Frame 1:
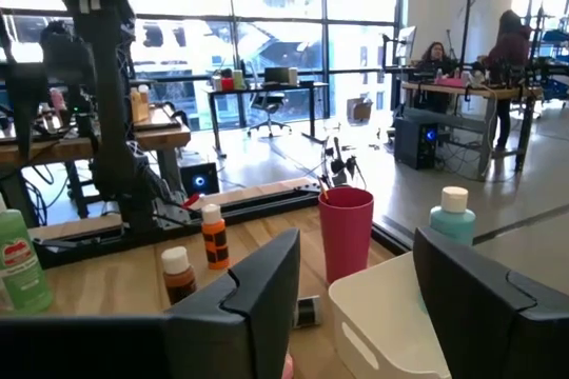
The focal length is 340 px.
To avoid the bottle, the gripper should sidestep right.
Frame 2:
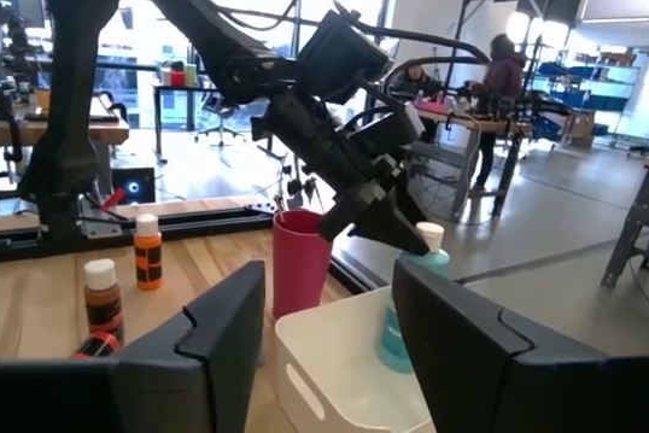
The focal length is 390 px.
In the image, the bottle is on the left.
